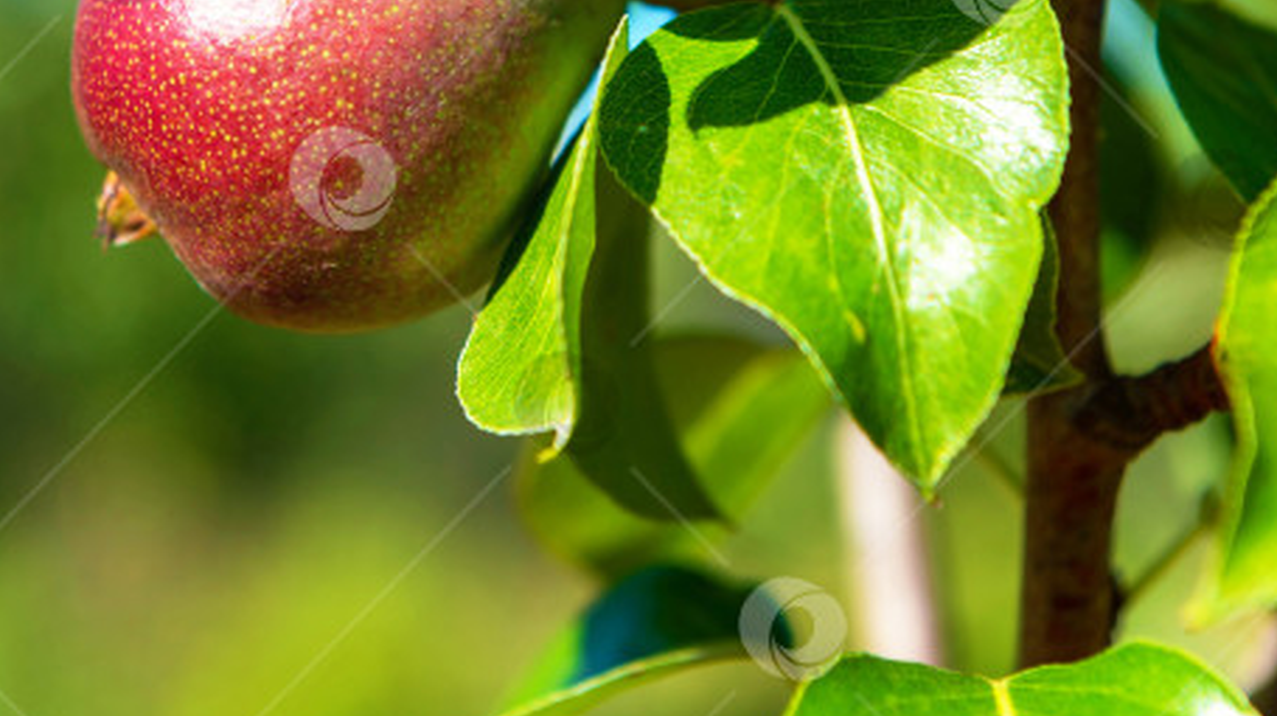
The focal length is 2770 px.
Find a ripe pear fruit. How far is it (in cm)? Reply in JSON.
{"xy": [355, 54], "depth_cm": 35.3}
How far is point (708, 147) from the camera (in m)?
0.320
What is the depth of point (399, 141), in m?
0.353
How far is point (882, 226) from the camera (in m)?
0.307
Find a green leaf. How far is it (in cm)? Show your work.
Pixel: (863, 183)
Endpoints: (733, 9), (1003, 374)
Span in pixels = sqrt((1003 - 733)**2 + (374 - 9)**2) = 454 px
Real span ~ 5.1 cm
Distance from the camera = focal length * real span / span in pixels = 2770 * 5.1 / 454 = 31.1 cm
